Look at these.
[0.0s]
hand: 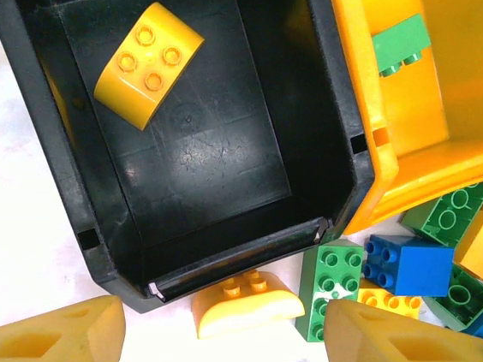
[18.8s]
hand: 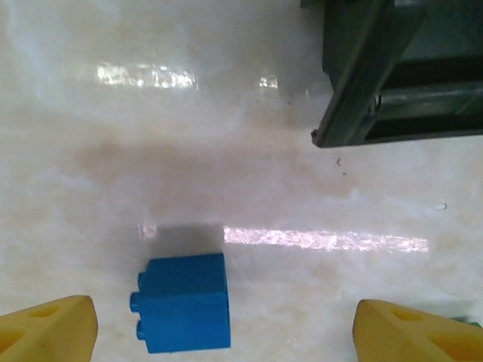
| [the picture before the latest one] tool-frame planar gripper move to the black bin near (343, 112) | 0.05 m to the right, then 0.04 m up |
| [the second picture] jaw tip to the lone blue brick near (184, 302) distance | 0.05 m |
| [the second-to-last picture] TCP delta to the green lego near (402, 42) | 0.10 m to the right, then 0.07 m up, then 0.13 m forward |
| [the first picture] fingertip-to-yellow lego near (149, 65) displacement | 0.04 m to the left, then 0.05 m up, then 0.11 m forward |
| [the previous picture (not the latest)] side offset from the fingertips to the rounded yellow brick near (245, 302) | 0.01 m to the right |
